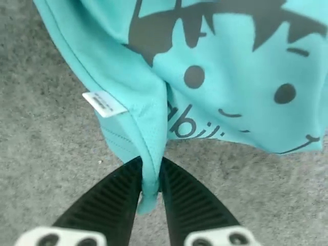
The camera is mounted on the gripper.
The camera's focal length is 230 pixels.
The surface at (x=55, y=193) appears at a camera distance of 20 cm.
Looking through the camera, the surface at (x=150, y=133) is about 12 cm away.
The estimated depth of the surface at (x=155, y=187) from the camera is 13 cm.
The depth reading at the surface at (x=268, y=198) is 20 cm.
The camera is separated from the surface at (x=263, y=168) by 19 cm.
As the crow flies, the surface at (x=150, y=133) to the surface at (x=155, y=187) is 3 cm.
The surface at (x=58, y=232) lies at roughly 7 cm from the camera.
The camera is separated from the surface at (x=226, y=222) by 8 cm.
